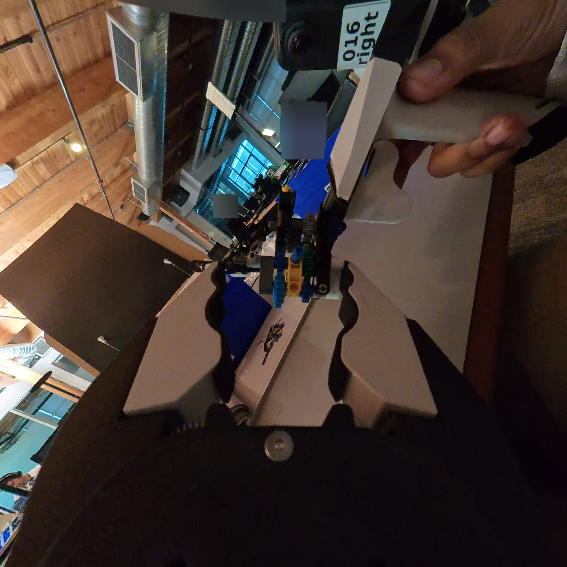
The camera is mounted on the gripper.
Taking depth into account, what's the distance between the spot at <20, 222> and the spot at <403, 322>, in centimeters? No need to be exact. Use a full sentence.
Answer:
distance from the spot at <20, 222> to the spot at <403, 322> is roughly 514 centimeters
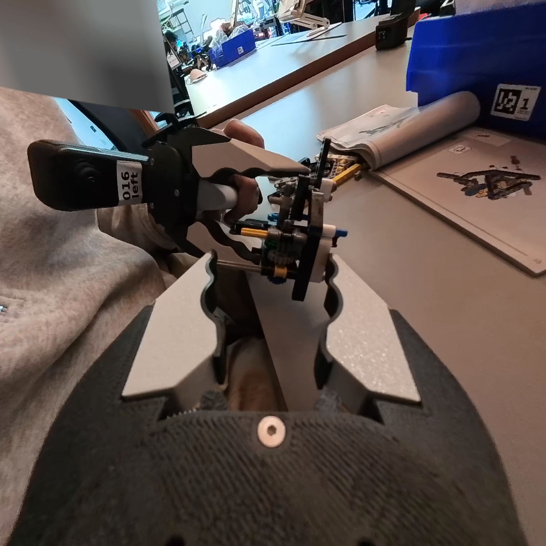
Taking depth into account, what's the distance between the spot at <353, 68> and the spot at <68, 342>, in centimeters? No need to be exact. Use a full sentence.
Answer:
distance from the spot at <353, 68> to the spot at <68, 342> is roughly 82 centimeters
